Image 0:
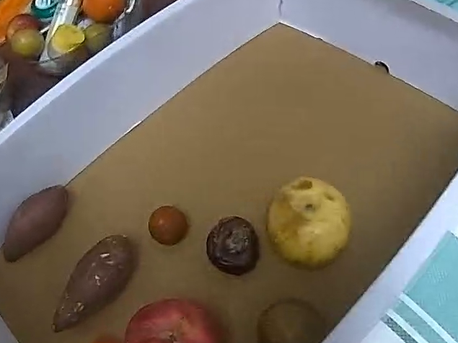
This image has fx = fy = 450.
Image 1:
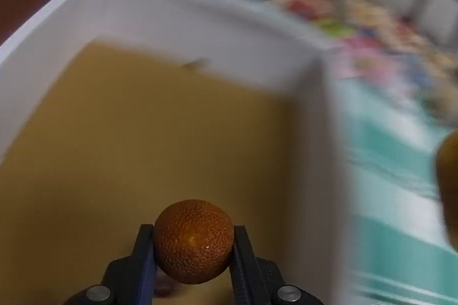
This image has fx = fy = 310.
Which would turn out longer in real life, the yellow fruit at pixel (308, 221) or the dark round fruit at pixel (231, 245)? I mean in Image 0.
yellow fruit
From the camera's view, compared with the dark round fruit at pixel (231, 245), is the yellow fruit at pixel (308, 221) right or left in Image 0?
right
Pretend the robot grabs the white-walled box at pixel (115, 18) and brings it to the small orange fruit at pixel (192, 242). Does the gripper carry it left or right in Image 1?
right
